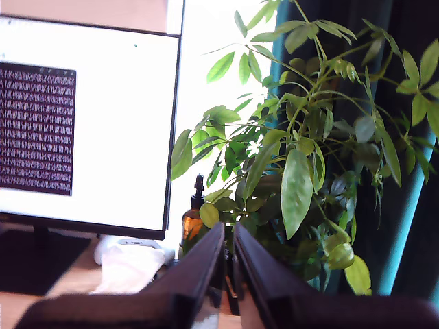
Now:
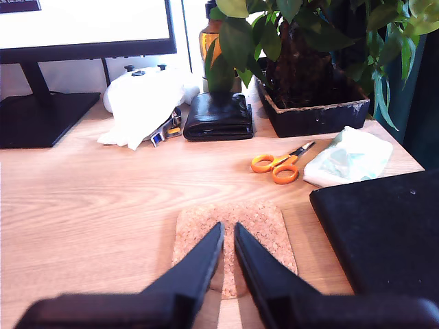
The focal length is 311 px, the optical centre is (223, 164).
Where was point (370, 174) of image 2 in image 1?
out of view
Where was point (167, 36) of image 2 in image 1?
[160, 229]
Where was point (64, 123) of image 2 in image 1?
[57, 271]
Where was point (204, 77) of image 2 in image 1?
[181, 245]
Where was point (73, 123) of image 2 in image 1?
[64, 271]
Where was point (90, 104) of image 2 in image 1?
[80, 251]
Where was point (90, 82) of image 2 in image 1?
hidden
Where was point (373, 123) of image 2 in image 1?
hidden
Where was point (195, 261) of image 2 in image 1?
on the gripper
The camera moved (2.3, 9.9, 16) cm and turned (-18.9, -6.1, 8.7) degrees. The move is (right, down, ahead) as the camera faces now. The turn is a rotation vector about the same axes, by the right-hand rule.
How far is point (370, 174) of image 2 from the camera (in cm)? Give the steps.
In image 1: out of view, so can't triangulate
Estimated depth: about 31.2 cm
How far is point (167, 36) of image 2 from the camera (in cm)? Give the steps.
In image 1: (160, 229)
Lens distortion: small
With the camera's turn undone = (160, 229) rotated by (18.9, 6.1, -8.7) degrees = (197, 131)
Shift in y = 131 - 36 = 95 px
Pixels from centre = 131 - 164 = -33 px
Depth = (focal length * move down - pixels from centre * move ahead) / shift = (311 * 9.9 - (-33) * 16) / 95 = (3078.9 - (-528)) / 95 = 3606.9 / 95 = 38.0 cm
